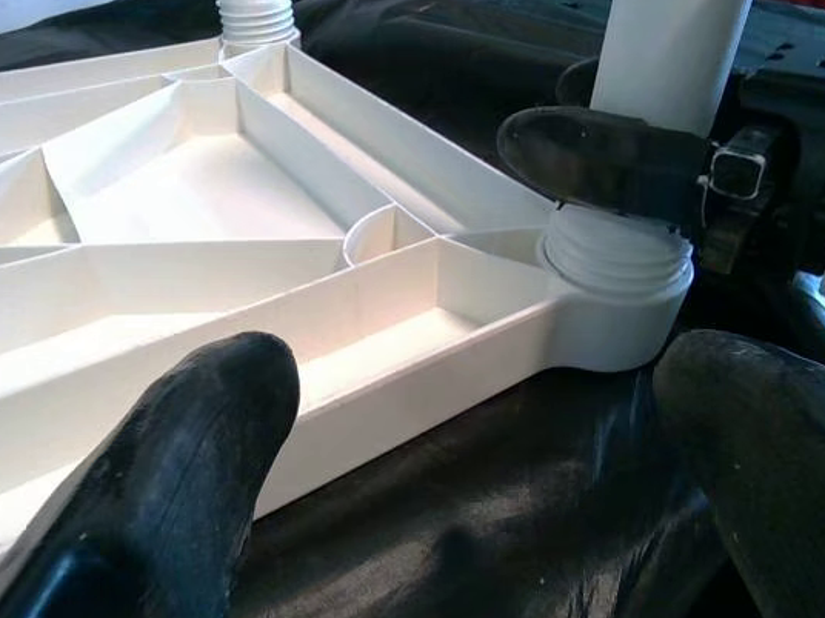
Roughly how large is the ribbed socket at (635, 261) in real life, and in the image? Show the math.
Actual size ≈ 4.7 cm
Edge pixels: (541, 241), (691, 273)
Size in pixels = sqrt((691 - 541)^2 + (273 - 241)^2) = 153 px
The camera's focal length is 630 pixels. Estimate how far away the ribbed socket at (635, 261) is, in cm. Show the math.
Distance = focal length * actual size / size in pixels = 630 * 4.7 / 153 = 19.4 cm
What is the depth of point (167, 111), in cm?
30.3
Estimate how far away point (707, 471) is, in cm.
8.7
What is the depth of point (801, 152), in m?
0.154
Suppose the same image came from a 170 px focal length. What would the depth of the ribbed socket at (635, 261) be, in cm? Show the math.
Distance = focal length * actual size / size in pixels = 170 * 4.7 / 153 = 5.2 cm
